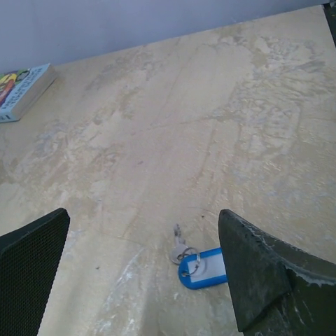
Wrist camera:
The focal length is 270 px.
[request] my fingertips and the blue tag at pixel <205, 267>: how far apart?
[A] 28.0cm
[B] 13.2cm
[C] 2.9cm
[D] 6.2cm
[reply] [D]
